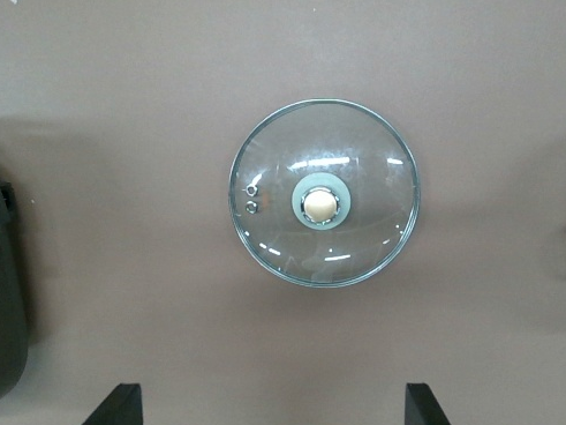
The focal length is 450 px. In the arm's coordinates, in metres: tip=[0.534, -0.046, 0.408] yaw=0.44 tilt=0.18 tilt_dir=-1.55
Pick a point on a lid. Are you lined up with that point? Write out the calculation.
Lid: at (324, 191)
Going straight down, the gripper lands at: (317, 197)
Offset right in the picture ≈ 0.008 m
Offset up in the picture ≈ 0.006 m
Picture right, in the arm's axes = (cos(yaw), sin(yaw)) = (cos(0.44), sin(0.44)) = (0.905, 0.426)
Picture up, in the arm's axes = (-sin(yaw), cos(yaw)) = (-0.426, 0.905)
Move = offset right × picture right + offset up × picture up = 0.008 × (0.905, 0.426) + 0.006 × (-0.426, 0.905) = (0.005, 0.009) m
New position = tip + move = (0.534, -0.046) + (0.005, 0.009) = (0.539, -0.037) m
Distance to move = √(0.005² + 0.009²) = 0.010 m
Lined up (within 0.02 m)? 0.010 < 0.02, so yes
